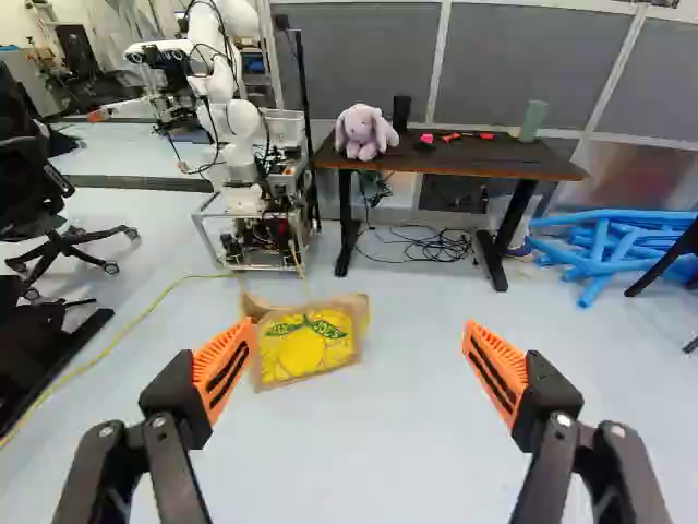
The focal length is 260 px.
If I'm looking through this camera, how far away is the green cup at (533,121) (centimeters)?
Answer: 122.0
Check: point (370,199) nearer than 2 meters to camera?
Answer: yes
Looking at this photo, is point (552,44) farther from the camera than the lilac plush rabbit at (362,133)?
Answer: yes
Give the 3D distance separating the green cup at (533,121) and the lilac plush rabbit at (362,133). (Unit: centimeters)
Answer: 85.9
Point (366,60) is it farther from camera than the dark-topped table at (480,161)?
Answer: yes
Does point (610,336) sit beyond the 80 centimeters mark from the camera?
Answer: yes
